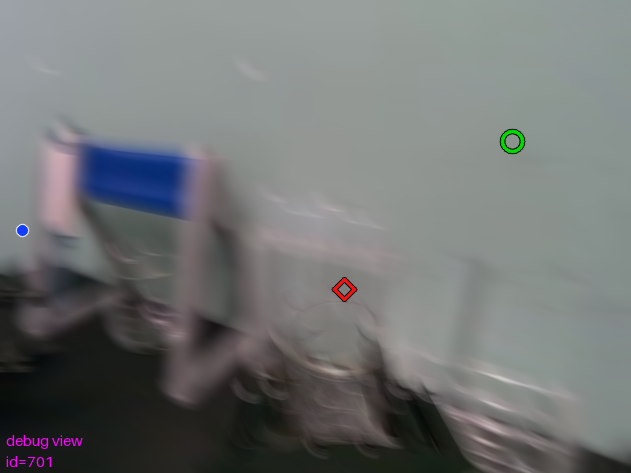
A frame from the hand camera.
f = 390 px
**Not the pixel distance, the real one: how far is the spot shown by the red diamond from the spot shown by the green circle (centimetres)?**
23.6 cm

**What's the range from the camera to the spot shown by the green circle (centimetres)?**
34.2 cm

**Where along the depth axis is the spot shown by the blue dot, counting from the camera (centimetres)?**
81.0 cm

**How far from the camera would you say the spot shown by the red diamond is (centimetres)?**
46.4 cm

